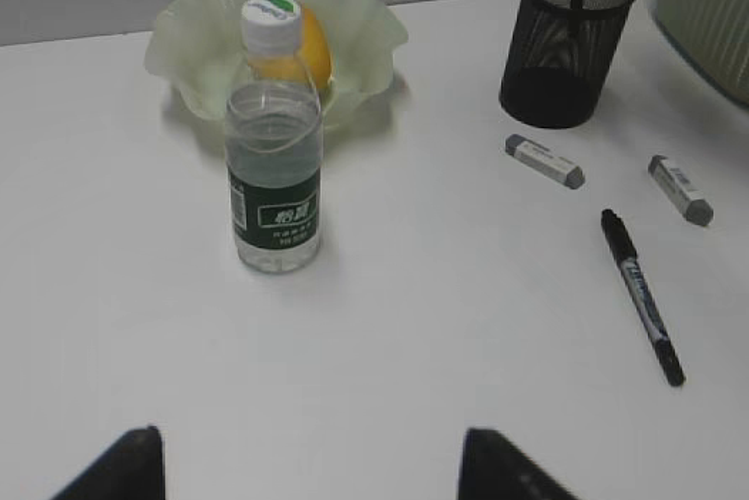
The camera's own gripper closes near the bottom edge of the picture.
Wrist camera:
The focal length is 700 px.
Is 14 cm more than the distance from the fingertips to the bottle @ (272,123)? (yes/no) no
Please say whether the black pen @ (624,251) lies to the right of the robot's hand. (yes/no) yes
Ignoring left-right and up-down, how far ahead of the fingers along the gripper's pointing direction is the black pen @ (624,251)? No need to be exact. The black pen @ (624,251) is 34 cm ahead.
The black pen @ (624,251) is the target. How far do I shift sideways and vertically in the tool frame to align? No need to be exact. Shift 21 cm to the right and 7 cm down.
